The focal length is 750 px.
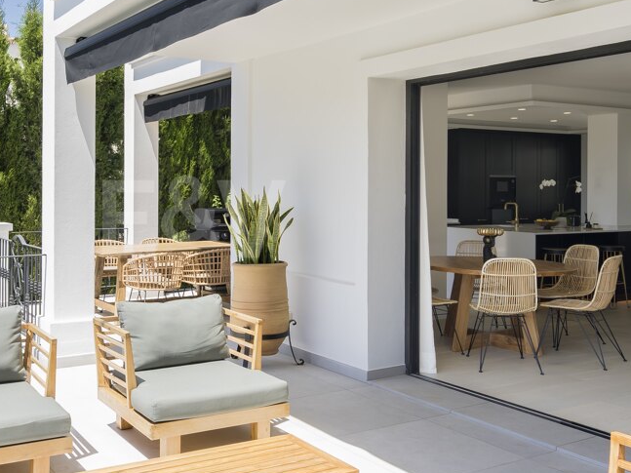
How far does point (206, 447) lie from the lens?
4.26 m

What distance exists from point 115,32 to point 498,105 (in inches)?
240

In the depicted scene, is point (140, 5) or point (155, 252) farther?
point (155, 252)

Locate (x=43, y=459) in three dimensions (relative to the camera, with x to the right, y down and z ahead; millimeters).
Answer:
(-1278, 1051, 3426)

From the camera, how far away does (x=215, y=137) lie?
11.8 meters

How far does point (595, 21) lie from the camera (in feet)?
13.7

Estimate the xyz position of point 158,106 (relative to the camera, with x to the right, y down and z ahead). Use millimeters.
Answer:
(-2054, -1692, 9609)

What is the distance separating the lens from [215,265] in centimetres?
788

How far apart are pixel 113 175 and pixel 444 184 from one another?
522 centimetres

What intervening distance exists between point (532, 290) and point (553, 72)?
2.63 meters

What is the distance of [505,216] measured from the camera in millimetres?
14032

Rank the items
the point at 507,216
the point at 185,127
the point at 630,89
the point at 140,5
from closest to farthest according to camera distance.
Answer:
the point at 140,5, the point at 630,89, the point at 185,127, the point at 507,216

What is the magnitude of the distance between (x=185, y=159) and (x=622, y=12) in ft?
27.1

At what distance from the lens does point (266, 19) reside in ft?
17.4

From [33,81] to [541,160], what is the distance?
9.43 meters

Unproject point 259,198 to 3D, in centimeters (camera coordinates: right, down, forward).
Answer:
(-52, -35, 688)

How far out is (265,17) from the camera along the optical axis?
519 cm

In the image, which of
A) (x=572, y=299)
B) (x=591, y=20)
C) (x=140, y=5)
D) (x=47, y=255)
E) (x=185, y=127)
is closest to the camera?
(x=591, y=20)

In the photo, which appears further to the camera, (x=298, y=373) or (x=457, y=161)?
(x=457, y=161)

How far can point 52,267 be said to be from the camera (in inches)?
243

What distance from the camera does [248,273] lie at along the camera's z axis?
5.93 metres

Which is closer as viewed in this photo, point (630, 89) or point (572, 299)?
point (572, 299)

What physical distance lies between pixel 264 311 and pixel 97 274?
10.7 feet
